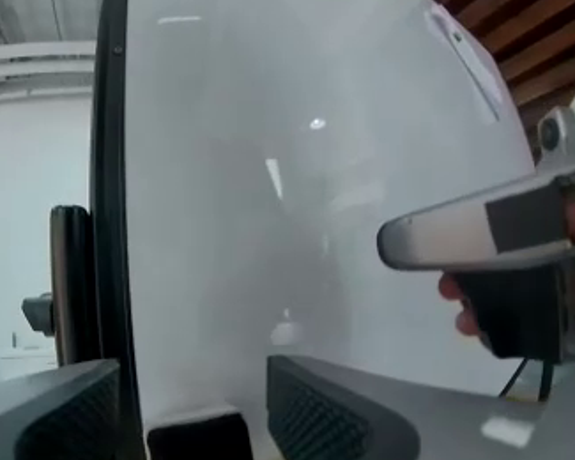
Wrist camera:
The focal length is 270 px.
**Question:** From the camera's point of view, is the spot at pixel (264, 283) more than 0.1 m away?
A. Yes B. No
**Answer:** A.

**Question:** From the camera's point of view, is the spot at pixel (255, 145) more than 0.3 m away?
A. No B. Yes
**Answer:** A.

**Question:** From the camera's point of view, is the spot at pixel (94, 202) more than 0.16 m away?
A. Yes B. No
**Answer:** B.

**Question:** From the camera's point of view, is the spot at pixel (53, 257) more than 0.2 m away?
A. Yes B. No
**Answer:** B.

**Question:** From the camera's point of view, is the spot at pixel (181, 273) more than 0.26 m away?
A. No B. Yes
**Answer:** A.

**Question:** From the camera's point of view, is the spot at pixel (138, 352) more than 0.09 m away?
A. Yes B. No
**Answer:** A.

